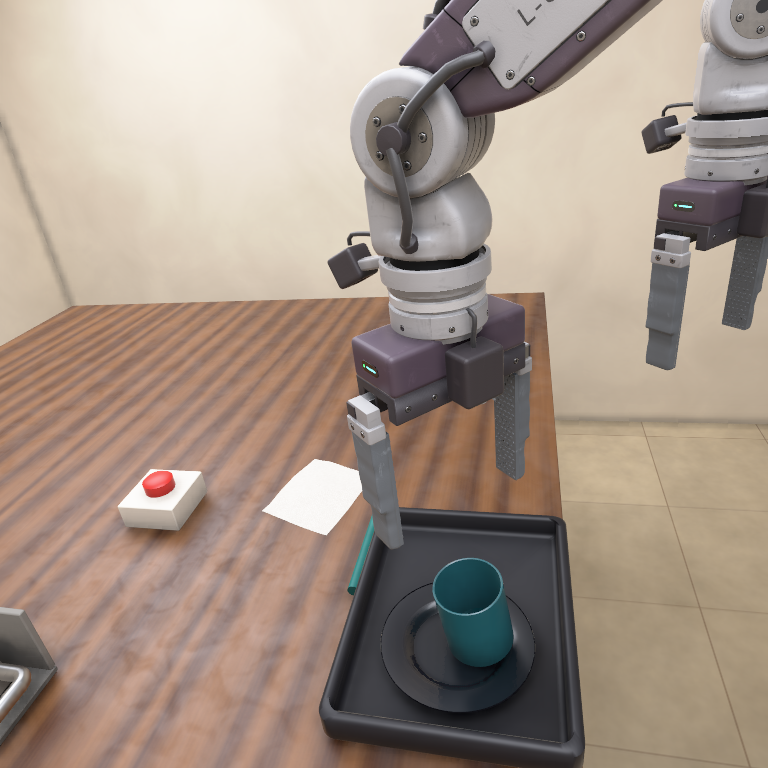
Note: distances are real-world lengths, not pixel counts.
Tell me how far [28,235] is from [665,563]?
8.505 ft

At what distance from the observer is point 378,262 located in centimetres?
39.3

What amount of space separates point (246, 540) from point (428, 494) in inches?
10.49

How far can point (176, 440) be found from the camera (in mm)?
1067

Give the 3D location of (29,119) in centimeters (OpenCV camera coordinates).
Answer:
(-133.6, -99.6, 220.0)

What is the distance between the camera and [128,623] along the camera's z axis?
2.314ft

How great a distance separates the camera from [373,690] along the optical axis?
1.925 ft

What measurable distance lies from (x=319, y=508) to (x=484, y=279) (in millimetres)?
577

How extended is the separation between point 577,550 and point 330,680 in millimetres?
1339

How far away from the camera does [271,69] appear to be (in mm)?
1940

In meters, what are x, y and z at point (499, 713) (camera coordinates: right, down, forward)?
(0.109, 0.312, 0.553)

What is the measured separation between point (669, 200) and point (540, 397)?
0.616m

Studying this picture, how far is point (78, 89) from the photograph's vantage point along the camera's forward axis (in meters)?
2.106

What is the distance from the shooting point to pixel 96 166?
223.6 cm

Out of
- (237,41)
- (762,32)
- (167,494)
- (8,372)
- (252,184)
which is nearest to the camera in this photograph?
(762,32)

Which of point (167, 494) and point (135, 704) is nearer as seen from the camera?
point (135, 704)

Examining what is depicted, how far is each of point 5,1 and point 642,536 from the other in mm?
2747

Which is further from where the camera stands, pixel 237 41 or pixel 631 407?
pixel 631 407

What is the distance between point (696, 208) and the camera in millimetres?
459

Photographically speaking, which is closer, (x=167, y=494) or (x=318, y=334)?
(x=167, y=494)

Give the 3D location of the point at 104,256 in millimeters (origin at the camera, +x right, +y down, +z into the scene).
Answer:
(-1160, -529, 2423)

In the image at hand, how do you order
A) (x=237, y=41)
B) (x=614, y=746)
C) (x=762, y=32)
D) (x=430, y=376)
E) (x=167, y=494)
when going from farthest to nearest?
(x=237, y=41), (x=614, y=746), (x=167, y=494), (x=762, y=32), (x=430, y=376)

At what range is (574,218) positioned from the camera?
1971mm
